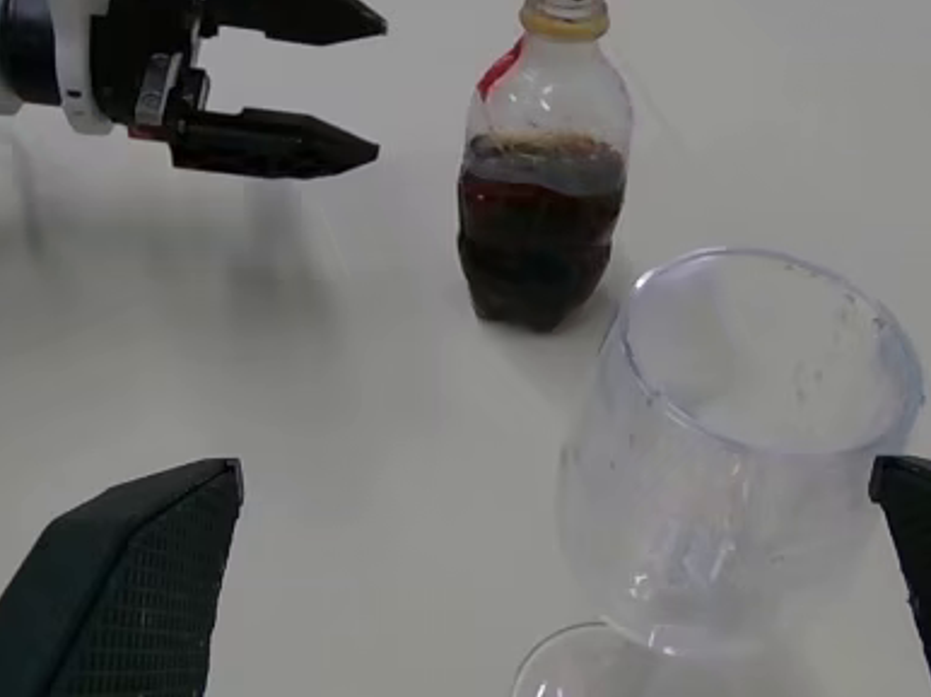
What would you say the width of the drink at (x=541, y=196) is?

6.1 centimetres wide.

